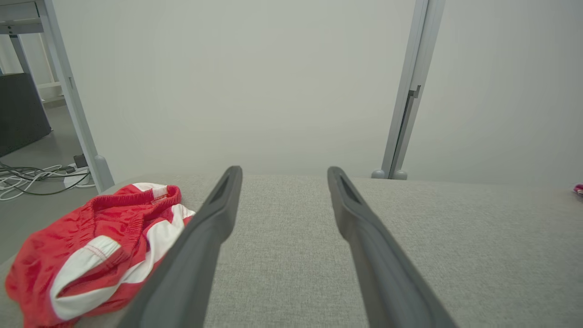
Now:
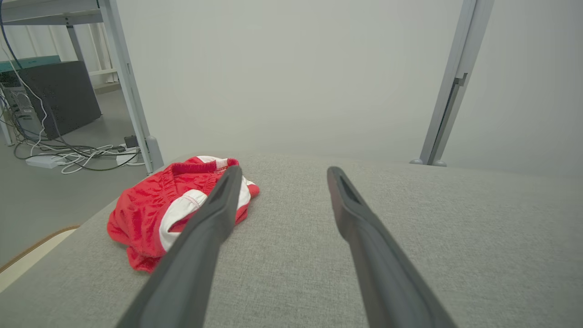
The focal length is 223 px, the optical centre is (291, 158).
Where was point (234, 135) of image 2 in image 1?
[192, 153]
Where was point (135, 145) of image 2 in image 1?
[86, 164]
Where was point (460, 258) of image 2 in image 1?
hidden
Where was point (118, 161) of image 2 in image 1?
[66, 183]
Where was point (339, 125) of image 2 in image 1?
[301, 139]
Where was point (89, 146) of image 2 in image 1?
[34, 167]
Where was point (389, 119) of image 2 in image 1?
[350, 132]
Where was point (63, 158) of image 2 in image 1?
[2, 182]
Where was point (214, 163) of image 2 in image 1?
[150, 192]
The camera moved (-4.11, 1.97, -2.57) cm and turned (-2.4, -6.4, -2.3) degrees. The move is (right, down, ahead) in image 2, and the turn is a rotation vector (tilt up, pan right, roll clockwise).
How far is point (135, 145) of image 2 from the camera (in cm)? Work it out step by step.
In image 1: (86, 164)
Lens distortion: too large to triangulate
Estimated depth ~ 122.4 cm
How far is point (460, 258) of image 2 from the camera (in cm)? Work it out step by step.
In image 1: hidden, so can't triangulate
Estimated depth ~ 22.4 cm
